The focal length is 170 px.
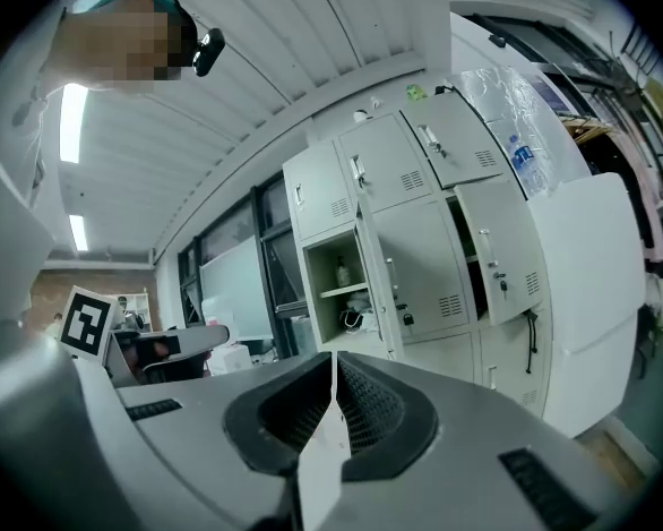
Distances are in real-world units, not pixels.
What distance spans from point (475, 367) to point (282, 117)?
2214 millimetres

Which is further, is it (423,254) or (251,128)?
(251,128)

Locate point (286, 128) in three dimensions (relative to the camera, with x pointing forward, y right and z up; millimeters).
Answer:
(1349, -423, 1299)

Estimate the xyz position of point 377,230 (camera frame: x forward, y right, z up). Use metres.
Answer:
(0.592, 0.163, 0.126)

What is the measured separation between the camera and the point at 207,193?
1866 mm

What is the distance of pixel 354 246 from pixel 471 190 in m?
0.61

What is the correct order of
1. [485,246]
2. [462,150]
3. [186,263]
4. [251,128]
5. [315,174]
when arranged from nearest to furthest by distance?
1. [485,246]
2. [462,150]
3. [315,174]
4. [251,128]
5. [186,263]

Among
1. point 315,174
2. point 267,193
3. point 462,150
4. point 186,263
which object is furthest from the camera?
point 186,263

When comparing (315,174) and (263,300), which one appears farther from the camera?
(263,300)

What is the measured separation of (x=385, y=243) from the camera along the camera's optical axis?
1.899 feet

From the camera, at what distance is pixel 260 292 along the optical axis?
1.88m

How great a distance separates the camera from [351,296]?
0.88m

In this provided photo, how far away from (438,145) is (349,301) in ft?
2.56

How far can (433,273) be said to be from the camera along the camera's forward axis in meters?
0.51

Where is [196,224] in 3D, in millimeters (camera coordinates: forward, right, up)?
(2265, -2134, 654)

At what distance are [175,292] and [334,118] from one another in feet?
12.63

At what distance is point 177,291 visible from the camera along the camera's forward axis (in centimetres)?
269.0

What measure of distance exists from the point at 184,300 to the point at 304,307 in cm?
291.9

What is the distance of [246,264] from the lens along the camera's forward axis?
6.605ft

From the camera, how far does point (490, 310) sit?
357mm

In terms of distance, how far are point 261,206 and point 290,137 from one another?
851 mm

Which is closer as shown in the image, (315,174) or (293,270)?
(315,174)

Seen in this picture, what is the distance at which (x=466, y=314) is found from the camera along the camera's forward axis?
451 mm
